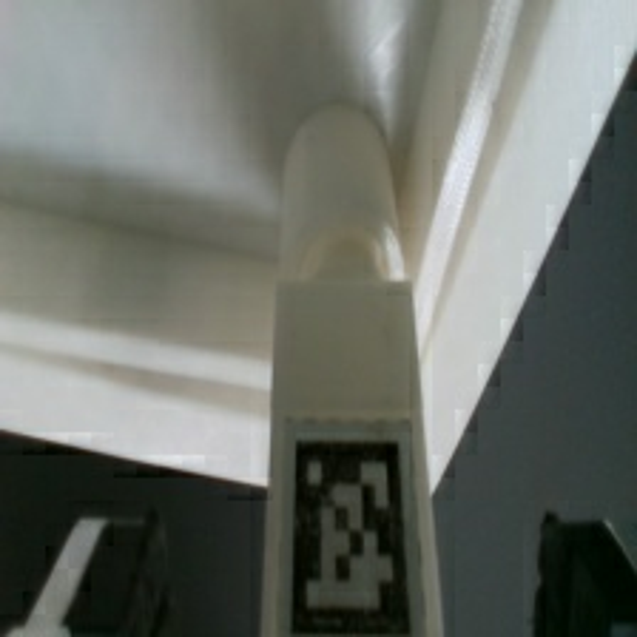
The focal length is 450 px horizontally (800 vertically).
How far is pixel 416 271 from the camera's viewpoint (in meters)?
0.119

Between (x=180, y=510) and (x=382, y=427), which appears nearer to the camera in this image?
(x=382, y=427)

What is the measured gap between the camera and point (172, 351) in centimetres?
12.7

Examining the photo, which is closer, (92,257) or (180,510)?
(92,257)

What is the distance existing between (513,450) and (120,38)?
0.176 metres

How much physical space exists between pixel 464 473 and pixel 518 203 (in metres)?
0.113

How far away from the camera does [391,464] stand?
0.089 meters

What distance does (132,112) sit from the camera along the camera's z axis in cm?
12.5

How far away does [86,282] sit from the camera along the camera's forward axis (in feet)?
0.416

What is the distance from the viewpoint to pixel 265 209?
0.140 meters

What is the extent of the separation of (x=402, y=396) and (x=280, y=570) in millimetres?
32

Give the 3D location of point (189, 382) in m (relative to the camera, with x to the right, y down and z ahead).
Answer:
(-0.040, 0.012, 0.133)

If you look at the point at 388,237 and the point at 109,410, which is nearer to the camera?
the point at 388,237

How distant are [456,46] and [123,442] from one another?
0.115 metres

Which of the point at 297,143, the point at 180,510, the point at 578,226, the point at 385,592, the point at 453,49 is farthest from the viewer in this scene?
the point at 180,510

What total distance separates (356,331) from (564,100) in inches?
2.09

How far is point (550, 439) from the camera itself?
196mm

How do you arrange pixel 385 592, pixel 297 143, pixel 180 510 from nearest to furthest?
1. pixel 385 592
2. pixel 297 143
3. pixel 180 510

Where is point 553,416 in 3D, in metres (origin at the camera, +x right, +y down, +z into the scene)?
(0.097, 0.024, 0.190)

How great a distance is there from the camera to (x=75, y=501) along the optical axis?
8.16 inches

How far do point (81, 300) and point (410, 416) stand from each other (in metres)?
0.092

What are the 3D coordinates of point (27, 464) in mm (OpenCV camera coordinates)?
(-128, 37, 195)

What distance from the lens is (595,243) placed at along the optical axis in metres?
0.153
